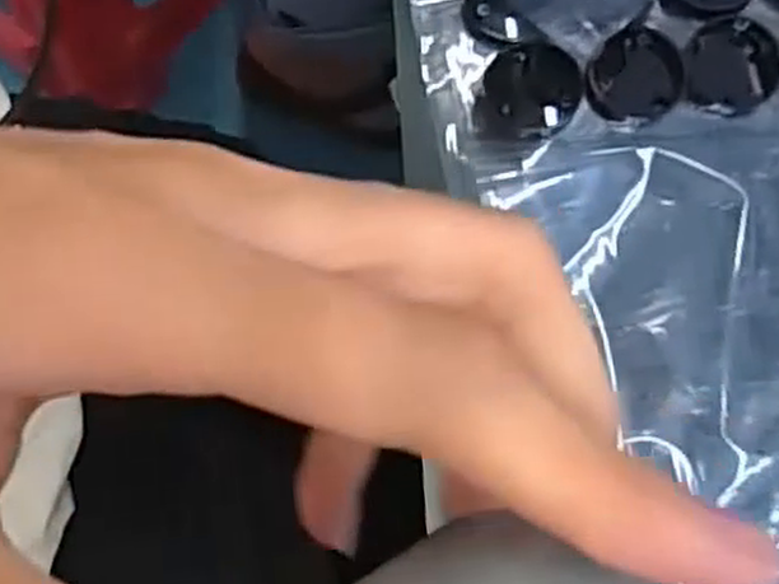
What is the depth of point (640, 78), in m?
0.306
